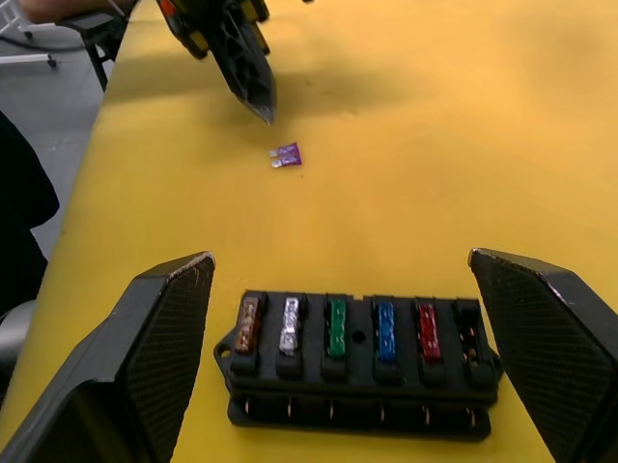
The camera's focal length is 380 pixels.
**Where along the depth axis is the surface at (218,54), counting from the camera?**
246 mm

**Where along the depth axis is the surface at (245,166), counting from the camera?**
243 mm

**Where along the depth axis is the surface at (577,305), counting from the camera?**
67 mm

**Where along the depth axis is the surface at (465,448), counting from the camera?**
144 mm

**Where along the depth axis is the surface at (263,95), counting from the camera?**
252 mm

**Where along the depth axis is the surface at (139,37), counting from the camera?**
383 mm

